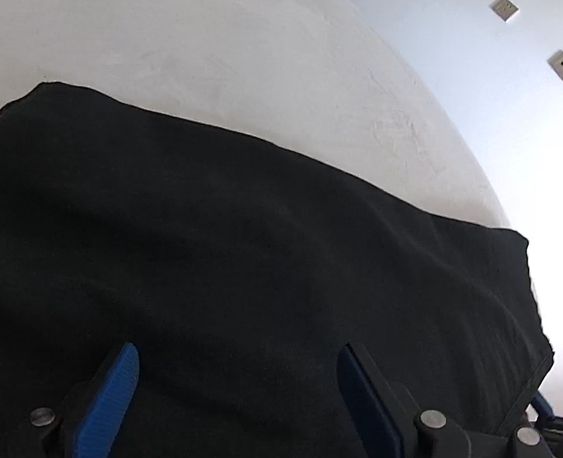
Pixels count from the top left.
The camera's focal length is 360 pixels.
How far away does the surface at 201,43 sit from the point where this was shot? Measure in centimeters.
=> 26.0 centimeters.
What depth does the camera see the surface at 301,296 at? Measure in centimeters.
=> 16.3 centimeters.
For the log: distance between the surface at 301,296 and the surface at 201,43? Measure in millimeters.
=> 217 millimeters.
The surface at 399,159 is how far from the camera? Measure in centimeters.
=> 34.0 centimeters.
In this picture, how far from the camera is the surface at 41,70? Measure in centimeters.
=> 16.2 centimeters.
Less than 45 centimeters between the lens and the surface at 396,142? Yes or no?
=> Yes.
